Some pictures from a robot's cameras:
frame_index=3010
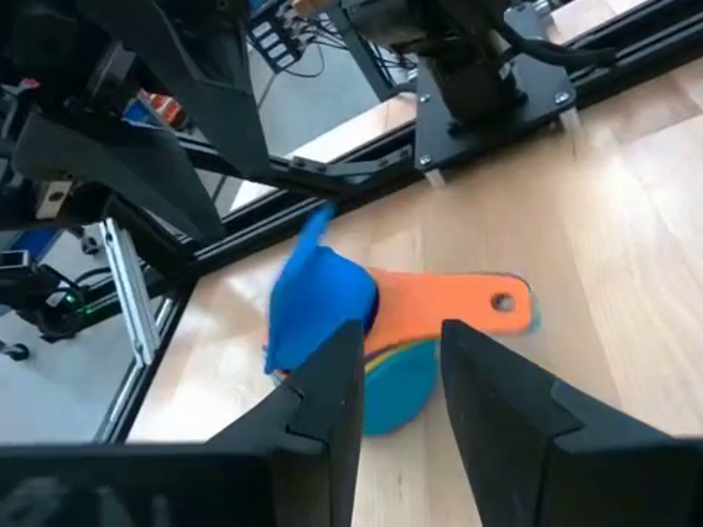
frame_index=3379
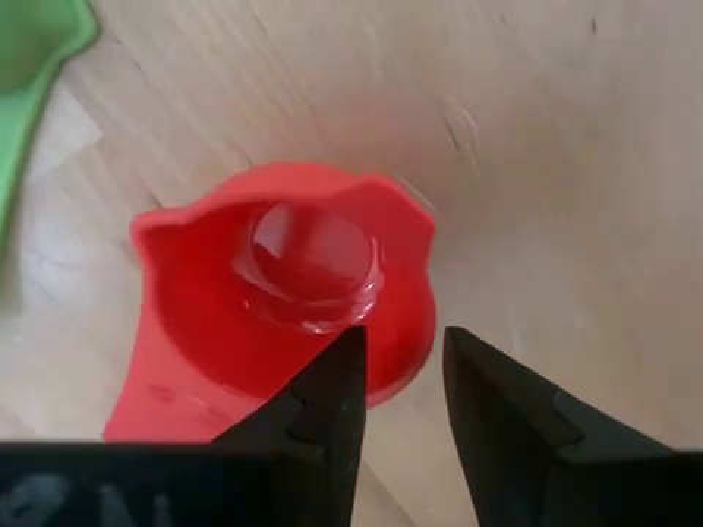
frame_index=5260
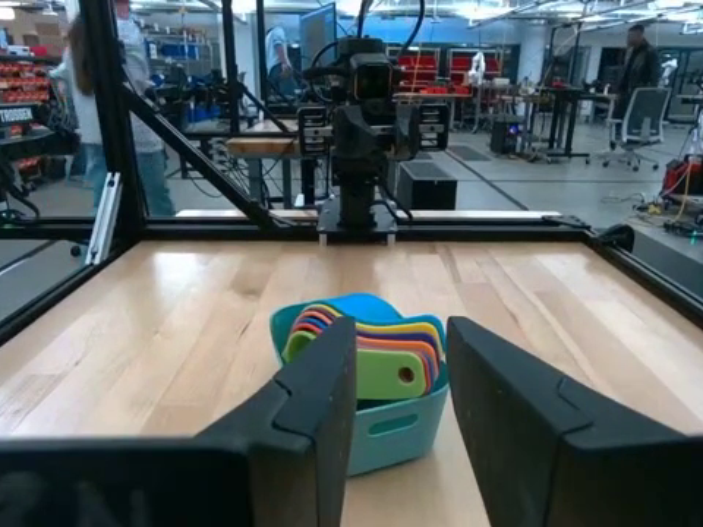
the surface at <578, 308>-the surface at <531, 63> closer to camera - The surface at <578, 308>
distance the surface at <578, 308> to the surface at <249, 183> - 174.9 cm
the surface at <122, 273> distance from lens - 63.8 cm
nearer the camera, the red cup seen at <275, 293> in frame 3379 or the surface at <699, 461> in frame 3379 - The surface at <699, 461> in frame 3379
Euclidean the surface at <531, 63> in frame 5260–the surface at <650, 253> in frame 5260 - 309.7 cm
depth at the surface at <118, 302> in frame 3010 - 59.5 cm
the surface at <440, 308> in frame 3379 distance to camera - 13.5 cm
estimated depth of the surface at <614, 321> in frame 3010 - 22.4 cm
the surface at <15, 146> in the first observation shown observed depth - 17.5 cm
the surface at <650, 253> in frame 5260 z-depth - 318.3 cm
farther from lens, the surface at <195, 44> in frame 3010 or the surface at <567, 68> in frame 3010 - The surface at <567, 68> in frame 3010
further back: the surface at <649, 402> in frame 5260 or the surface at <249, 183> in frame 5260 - The surface at <249, 183> in frame 5260
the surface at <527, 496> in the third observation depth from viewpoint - 7.1 cm
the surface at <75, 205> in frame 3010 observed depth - 22.8 cm
